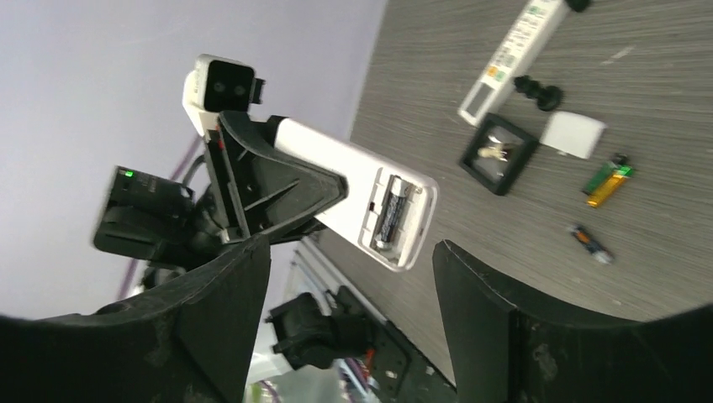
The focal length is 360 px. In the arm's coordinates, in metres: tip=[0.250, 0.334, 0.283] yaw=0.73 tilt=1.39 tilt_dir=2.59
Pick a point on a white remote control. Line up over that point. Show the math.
White remote control: pixel (530, 28)
Going straight down, the gripper lands at: (635, 287)
Gap right in the image ~ -0.022 m
Gap up in the image ~ 0.264 m
Image right, in the arm's axes = (cos(yaw), sin(yaw)) = (cos(0.73), sin(0.73)) = (0.745, 0.667)
Image up, in the arm's axes = (-sin(yaw), cos(yaw)) = (-0.667, 0.745)
Move = gap right * image right + gap up * image up = -0.022 * (0.745, 0.667) + 0.264 * (-0.667, 0.745) = (-0.192, 0.182) m
New position = tip + move = (0.250, 0.334) + (-0.192, 0.182) = (0.058, 0.516) m
Distance to move = sqrt((-0.192)**2 + 0.182**2) = 0.265 m
Already lined up (within 0.02 m)? 0.265 >= 0.02, so no
